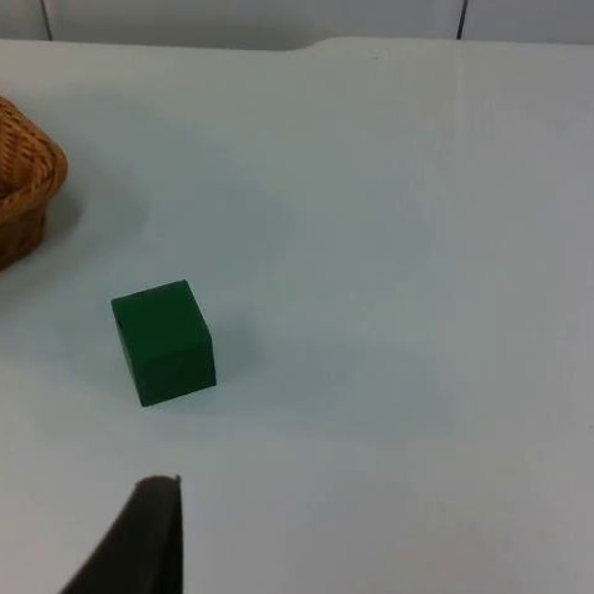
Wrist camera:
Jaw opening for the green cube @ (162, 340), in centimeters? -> 5
